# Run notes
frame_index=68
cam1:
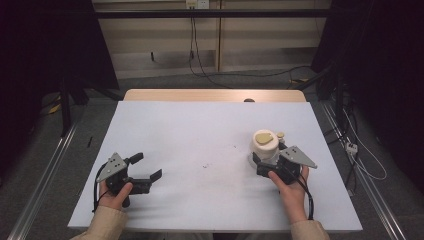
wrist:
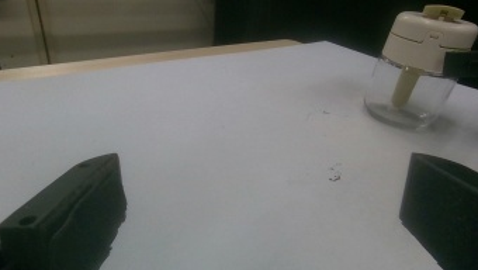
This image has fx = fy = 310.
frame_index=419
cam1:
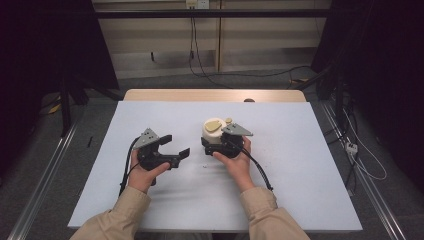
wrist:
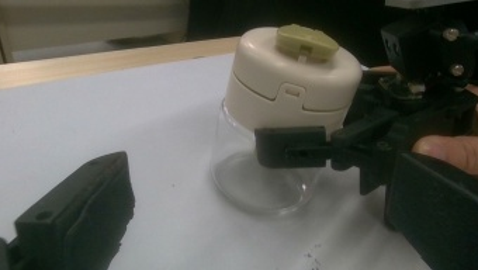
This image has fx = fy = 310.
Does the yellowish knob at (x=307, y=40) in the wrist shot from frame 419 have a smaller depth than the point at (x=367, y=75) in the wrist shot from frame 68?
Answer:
yep
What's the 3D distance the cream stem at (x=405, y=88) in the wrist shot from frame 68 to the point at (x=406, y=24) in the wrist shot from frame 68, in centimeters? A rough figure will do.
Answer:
approx. 6 centimeters
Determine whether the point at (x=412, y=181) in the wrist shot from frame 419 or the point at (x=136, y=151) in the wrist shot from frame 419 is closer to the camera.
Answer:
the point at (x=412, y=181) in the wrist shot from frame 419
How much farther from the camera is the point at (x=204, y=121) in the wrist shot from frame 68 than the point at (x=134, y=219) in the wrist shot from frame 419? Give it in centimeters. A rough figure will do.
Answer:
11 centimeters
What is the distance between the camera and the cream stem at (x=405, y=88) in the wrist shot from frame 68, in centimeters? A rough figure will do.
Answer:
approx. 34 centimeters
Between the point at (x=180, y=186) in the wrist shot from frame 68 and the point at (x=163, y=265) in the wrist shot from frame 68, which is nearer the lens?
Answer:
the point at (x=163, y=265) in the wrist shot from frame 68
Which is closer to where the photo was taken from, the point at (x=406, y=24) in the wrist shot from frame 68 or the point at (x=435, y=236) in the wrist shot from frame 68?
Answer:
the point at (x=435, y=236) in the wrist shot from frame 68
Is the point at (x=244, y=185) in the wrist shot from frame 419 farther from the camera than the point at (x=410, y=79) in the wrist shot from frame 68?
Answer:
nope
